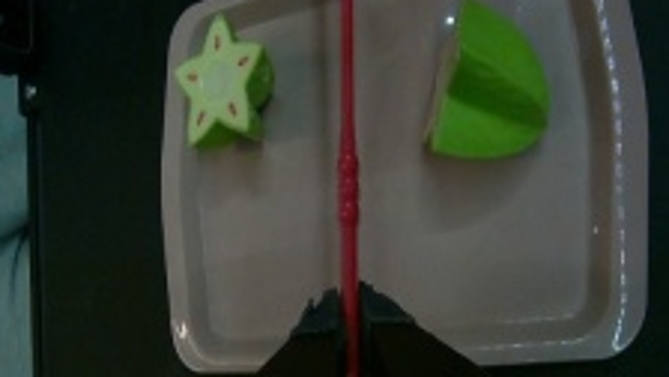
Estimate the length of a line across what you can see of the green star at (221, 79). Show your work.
Physical size ≈ 4.4 cm
Edges: (184, 86), (272, 71)
Size in the image = √((272 − 184)² + (86 − 71)²) = 89 px
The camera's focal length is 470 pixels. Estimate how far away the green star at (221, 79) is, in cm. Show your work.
Depth = focal length × physical size ÷ size in the image = 470 × 4.4 ÷ 89 = 23.2 cm
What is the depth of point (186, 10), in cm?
25.8
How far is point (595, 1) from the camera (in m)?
0.198
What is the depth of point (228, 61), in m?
0.226
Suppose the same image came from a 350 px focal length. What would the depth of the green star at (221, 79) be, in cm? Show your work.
Depth = focal length × physical size ÷ size in the image = 350 × 4.4 ÷ 89 = 17.3 cm
